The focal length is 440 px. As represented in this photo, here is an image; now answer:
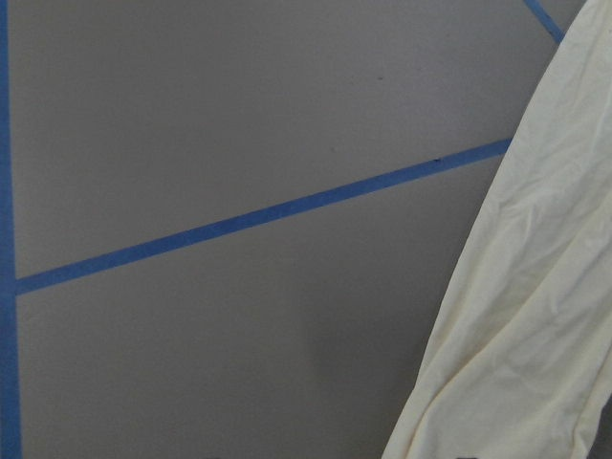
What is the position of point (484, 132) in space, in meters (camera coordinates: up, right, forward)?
(0.066, 0.118, 0.296)

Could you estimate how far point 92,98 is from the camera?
31.2cm

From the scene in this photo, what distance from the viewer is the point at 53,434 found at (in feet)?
0.72

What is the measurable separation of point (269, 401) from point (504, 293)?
13.9cm

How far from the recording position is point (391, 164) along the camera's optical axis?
0.938ft

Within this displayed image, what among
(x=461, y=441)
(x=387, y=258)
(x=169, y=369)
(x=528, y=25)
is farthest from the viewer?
(x=528, y=25)

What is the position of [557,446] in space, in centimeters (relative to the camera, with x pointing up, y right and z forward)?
(-10.1, 11.9, 20.9)

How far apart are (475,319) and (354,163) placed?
0.12m

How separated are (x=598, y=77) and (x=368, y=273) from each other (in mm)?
224

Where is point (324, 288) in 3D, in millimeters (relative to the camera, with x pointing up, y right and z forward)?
(-32, 10, 250)

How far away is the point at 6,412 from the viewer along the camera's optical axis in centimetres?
22.3

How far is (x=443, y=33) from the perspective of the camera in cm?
33.6

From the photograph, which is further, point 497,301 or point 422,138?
point 422,138

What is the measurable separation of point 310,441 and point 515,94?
10.32 inches

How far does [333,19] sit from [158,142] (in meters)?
0.17

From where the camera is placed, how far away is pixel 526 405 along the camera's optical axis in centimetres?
21.8

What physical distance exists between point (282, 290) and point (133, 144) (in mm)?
143

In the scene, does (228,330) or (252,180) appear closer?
(228,330)

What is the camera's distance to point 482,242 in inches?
10.21

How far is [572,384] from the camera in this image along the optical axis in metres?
0.22

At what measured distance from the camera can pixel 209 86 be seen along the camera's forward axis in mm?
316

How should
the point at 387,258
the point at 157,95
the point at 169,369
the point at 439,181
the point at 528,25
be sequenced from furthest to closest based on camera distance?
the point at 528,25, the point at 157,95, the point at 439,181, the point at 387,258, the point at 169,369

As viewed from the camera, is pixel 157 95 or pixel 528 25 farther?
pixel 528 25
